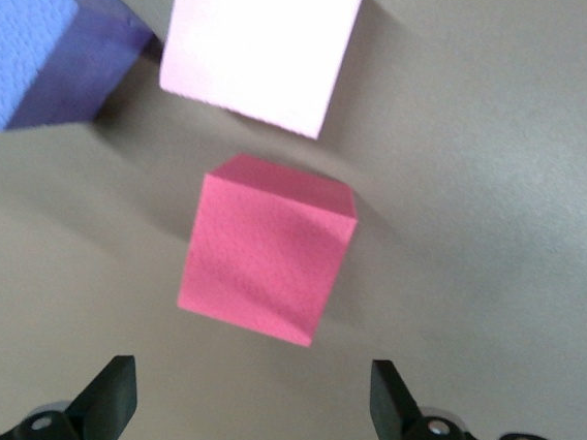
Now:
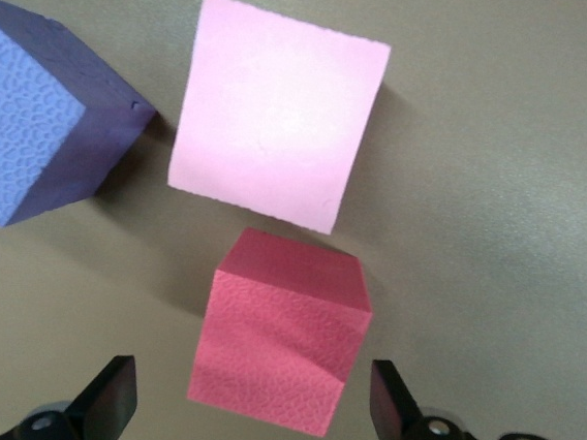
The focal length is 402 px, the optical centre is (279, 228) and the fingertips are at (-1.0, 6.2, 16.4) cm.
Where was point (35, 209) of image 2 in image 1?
[34, 119]
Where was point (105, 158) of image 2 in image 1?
[102, 76]
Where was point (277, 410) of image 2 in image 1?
[263, 319]
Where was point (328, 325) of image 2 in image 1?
[314, 233]
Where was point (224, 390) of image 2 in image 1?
[212, 298]
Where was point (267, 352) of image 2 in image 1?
[254, 259]
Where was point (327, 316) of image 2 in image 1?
[313, 223]
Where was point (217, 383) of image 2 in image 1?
[205, 290]
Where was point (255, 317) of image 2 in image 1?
[244, 223]
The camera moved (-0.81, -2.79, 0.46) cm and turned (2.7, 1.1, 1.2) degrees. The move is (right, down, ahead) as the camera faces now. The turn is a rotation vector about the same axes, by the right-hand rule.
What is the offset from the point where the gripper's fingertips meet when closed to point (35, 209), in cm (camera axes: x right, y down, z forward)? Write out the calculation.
In image 1: (34, 119)
Lens distortion: small
Corrected for the turn = (34, 119) rotated by (-2.7, -1.1, -1.2) degrees = (24, 143)
Parallax in y = 143 - 209 = -66 px
Pixels from centre = 143 - 228 = -85 px
Depth = (focal length · move down - pixels from centre · move ahead) / parallax = (402 · (-2.79) - (-85) · 0.46) / (-66) = (-1121.58 - (-39.1)) / (-66) = -1082.48 / (-66) = 16.4 cm
Right of the camera = (x - centre x) · depth / focal length = (35 - 279) · 16.4 / 402 = -10.0 cm
Down from the camera = (y - centre y) · depth / focal length = (209 - 228) · 16.4 / 402 = -0.8 cm
Offset = (right, down, depth) - fingertips = (-10.0, -0.8, 16.4) - (-1.0, 6.2, 16.4) = (-9.0, -7.0, 0.0) cm
Is that point where the fingertips would close? no
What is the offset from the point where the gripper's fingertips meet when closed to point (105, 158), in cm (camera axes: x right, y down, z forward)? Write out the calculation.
In image 1: (102, 76)
Lens distortion: small
Corrected for the turn = (102, 76) rotated by (-2.7, -1.1, -1.2) degrees = (93, 100)
Parallax in y = 100 - 158 = -58 px
Pixels from centre = 100 - 228 = -128 px
Depth = (focal length · move down - pixels from centre · move ahead) / parallax = (402 · (-2.79) - (-128) · 0.46) / (-58) = (-1121.58 - (-58.88)) / (-58) = -1062.7 / (-58) = 18.3 cm
Right of the camera = (x - centre x) · depth / focal length = (105 - 279) · 18.3 / 402 = -7.9 cm
Down from the camera = (y - centre y) · depth / focal length = (158 - 228) · 18.3 / 402 = -3.2 cm
Offset = (right, down, depth) - fingertips = (-7.9, -3.2, 18.3) - (-1.0, 6.2, 16.4) = (-6.9, -9.4, 1.9) cm
Is that point where the fingertips would close? no
